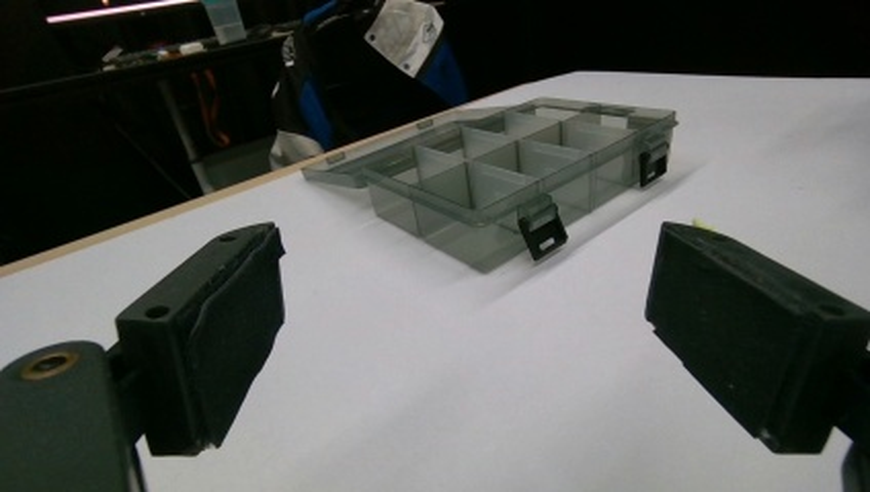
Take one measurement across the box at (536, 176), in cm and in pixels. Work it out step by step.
Physical span ≈ 21.2 cm
Edge pixels: (376, 212), (670, 147)
Apparent span = √((670 − 376)² + (212 − 147)²) = 301 px
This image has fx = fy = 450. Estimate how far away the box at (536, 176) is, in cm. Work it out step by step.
Depth = focal length × physical span / apparent span = 450 × 21.2 / 301 = 31.7 cm
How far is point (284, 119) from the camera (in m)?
1.081
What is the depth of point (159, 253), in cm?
33.8
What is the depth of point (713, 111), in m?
0.434
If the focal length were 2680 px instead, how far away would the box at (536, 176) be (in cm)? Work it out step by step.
Depth = focal length × physical span / apparent span = 2680 × 21.2 / 301 = 188.8 cm
